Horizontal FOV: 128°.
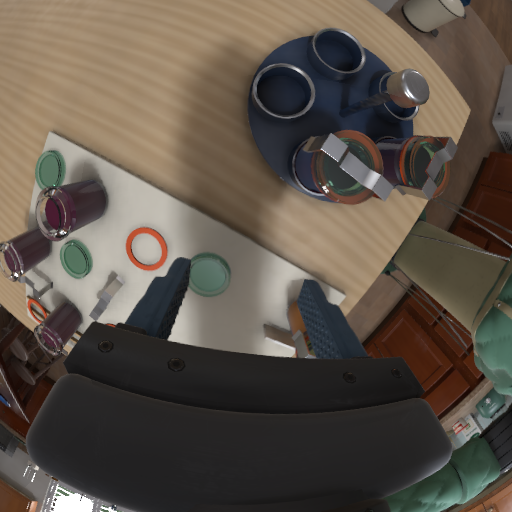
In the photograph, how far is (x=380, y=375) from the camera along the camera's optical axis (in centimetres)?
6.1

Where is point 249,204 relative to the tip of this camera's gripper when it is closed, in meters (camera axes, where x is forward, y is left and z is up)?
(0.117, 0.001, 0.079)

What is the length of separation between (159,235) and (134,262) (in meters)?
0.06

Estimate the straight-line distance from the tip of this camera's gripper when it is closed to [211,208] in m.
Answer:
0.14

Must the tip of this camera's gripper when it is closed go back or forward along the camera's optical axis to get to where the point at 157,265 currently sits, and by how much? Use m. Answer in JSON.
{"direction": "forward", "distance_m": 0.126}

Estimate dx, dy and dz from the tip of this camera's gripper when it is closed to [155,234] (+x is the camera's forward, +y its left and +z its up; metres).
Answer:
(0.111, 0.117, 0.044)

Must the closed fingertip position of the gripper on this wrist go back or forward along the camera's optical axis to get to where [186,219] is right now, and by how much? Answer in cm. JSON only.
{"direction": "forward", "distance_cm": 10.9}

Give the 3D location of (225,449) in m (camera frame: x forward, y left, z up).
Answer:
(0.034, 0.006, -0.038)

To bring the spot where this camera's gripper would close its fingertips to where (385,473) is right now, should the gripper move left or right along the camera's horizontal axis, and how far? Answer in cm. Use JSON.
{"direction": "right", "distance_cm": 3.5}

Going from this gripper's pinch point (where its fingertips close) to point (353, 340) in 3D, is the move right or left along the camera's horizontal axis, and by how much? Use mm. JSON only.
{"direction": "right", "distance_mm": 52}

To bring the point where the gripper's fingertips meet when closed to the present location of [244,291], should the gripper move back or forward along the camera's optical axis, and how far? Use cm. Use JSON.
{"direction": "forward", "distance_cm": 15.1}

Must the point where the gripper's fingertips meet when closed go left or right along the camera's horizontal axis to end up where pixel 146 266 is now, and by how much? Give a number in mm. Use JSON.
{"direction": "left", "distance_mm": 137}

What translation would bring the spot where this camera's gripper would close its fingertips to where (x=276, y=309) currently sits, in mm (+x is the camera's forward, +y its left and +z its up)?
(166, -35, -58)

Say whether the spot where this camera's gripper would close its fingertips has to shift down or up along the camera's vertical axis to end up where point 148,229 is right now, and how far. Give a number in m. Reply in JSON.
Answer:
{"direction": "up", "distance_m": 0.050}

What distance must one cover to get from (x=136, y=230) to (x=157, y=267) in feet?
0.18

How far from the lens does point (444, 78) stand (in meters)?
0.20

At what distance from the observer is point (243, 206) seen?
26.9 centimetres

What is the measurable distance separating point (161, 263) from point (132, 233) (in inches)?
2.13

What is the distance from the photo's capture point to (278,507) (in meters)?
0.02

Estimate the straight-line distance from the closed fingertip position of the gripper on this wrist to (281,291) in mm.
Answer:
163
